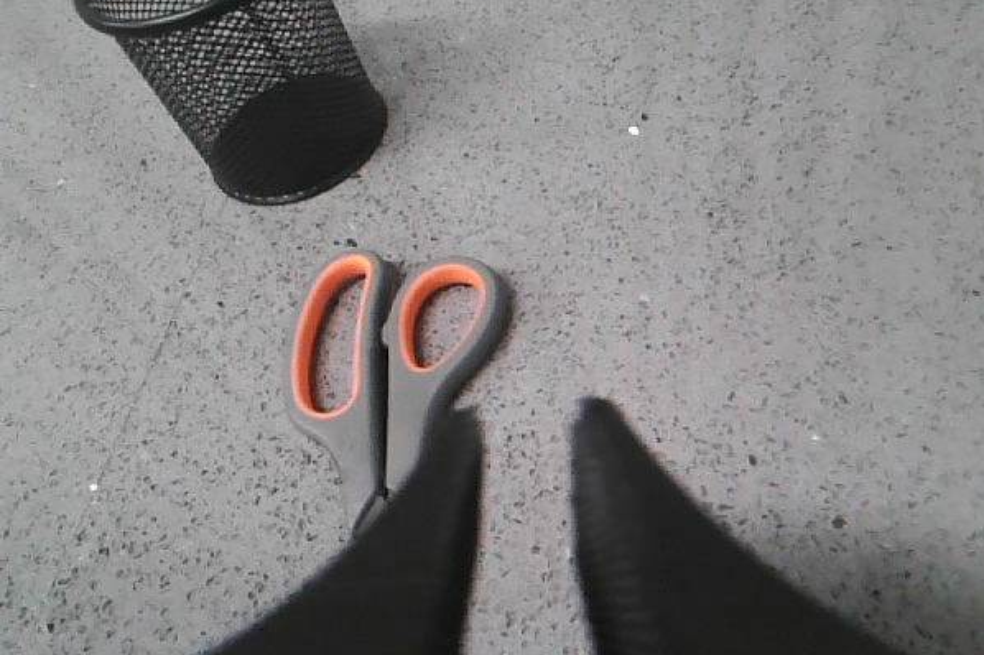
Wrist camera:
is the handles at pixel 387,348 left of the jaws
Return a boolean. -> true
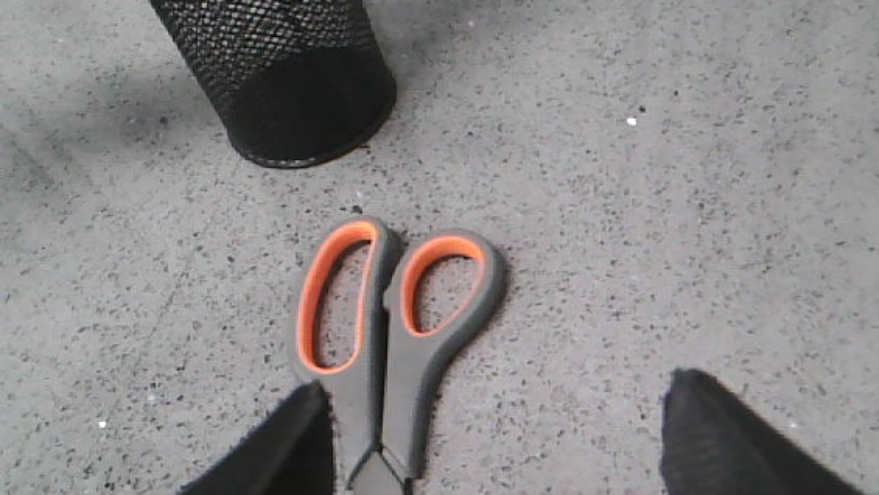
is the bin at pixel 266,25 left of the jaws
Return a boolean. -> true
